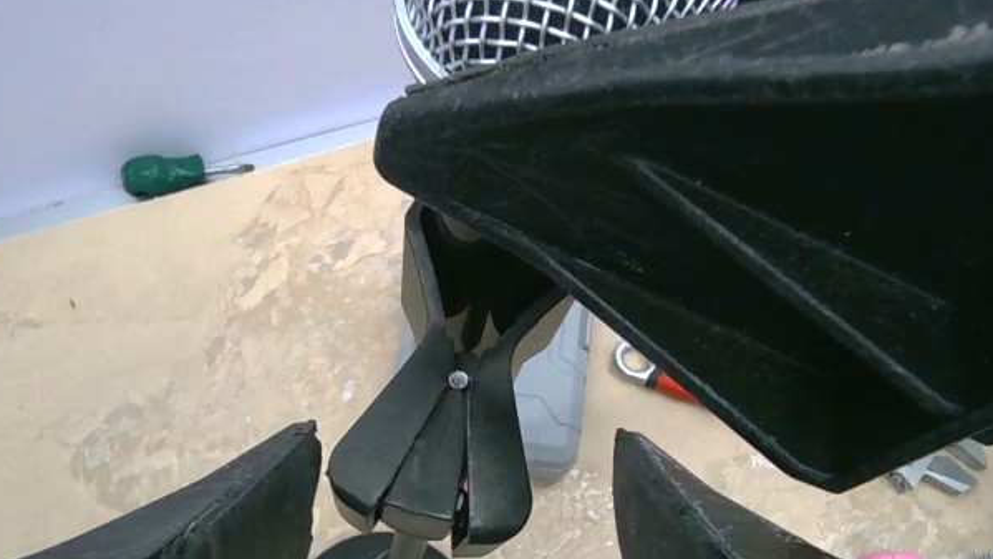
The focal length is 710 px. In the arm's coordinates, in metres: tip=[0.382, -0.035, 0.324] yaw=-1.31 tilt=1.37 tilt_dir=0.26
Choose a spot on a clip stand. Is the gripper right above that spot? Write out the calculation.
Clip stand: at (428, 468)
Where the gripper would land: (466, 446)
Offset right in the image ≈ -0.007 m
Offset up in the image ≈ -0.007 m
Image right, in the arm's axes = (cos(yaw), sin(yaw)) = (cos(-1.31), sin(-1.31)) = (0.258, -0.966)
Image up, in the arm's axes = (-sin(yaw), cos(yaw)) = (0.966, 0.258)
Move = offset right × image right + offset up × image up = -0.007 × (0.258, -0.966) + (-0.007) × (0.966, 0.258) = (-0.009, 0.005) m
Target = tip + move = (0.382, -0.035) + (-0.009, 0.005) = (0.373, -0.030) m
Distance to move = √((-0.009)² + 0.005²) = 0.010 m
Lined up (within 0.02 m)? 0.010 < 0.02, so yes
